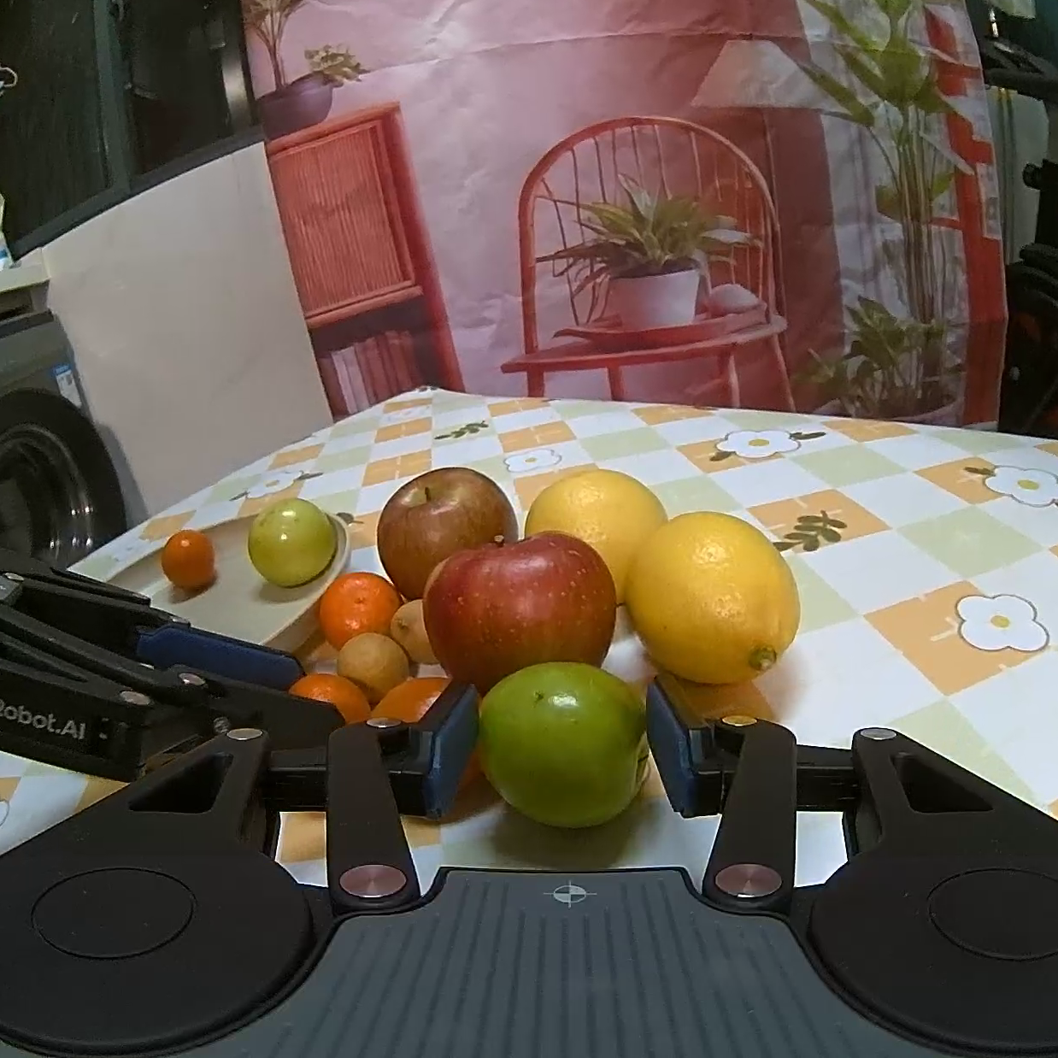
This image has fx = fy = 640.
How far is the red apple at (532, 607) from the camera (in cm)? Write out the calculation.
Physical size ~ 6.1 cm
Edges: (427, 632), (614, 588)
Size in the image = sqrt((614 - 427)**2 + (632 - 588)**2) = 192 px
Depth = focal length * physical size / size in the image = 640 * 6.1 / 192 = 20.3 cm
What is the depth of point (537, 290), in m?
0.888
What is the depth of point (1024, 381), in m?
1.024
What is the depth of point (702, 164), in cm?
82.1
